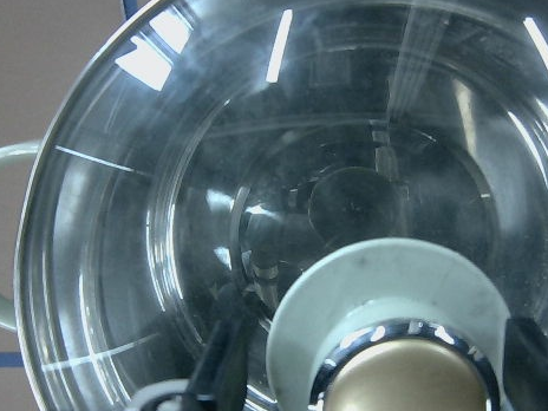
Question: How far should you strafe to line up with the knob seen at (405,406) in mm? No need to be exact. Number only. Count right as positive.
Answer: +5

